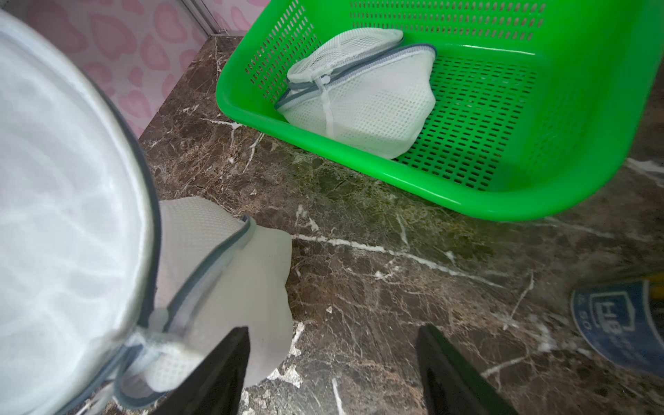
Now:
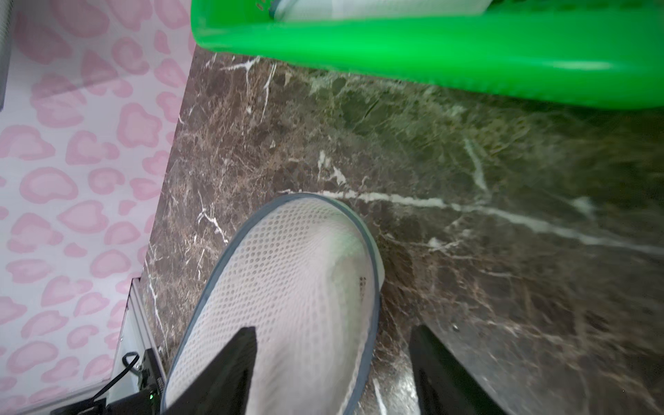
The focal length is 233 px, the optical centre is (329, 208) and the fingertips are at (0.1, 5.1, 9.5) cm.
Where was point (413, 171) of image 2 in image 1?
[366, 228]
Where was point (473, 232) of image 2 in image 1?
[400, 267]
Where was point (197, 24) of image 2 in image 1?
[222, 99]
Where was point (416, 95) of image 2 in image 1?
[370, 183]
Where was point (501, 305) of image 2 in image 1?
[415, 311]
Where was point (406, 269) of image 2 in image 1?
[360, 292]
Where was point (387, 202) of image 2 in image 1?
[348, 246]
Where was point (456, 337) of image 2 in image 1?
[390, 335]
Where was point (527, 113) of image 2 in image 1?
[426, 206]
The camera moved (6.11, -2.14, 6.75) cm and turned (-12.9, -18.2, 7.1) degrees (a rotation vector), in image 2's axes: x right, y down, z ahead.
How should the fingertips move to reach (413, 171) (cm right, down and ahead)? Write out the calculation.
Same point in image 1: (366, 228)
Lens distortion: small
With the camera's turn undone = (366, 228) rotated by (12.9, 18.2, -7.1) degrees = (449, 164)
Parallax in x = 449 - 413 = 36 px
Pixels from centre = 449 - 329 = 120 px
Depth = (focal length * move right - pixels from centre * move ahead) / parallax = (233 * 6.11 - 120 * 6.75) / 36 = (1423.63 - 810) / 36 = 613.63 / 36 = 17.0 cm
Right of the camera ≈ 6.1 cm
Down from the camera ≈ -2.5 cm
Offset = (right, down, depth) - fingertips = (6.1, -2.5, 17.0) - (0.1, 5.1, 9.5) = (6.0, -7.6, 7.5) cm
Between the fingers? no
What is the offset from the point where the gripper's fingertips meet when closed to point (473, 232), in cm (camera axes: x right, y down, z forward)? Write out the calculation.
Same point in image 1: (400, 267)
Lens distortion: small, but non-square pixels can throw off triangulation
Depth ≈ 14.1 cm
Right of the camera = (x - centre x) * depth / focal length = (473 - 329) * 14.1 / 233 = 8.7 cm
Down from the camera = (y - centre y) * depth / focal length = (232 - 208) * 14.1 / 233 = 1.5 cm
Offset = (right, down, depth) - fingertips = (8.7, 1.5, 14.1) - (0.1, 5.1, 9.5) = (8.6, -3.6, 4.6) cm
Between the fingers? no
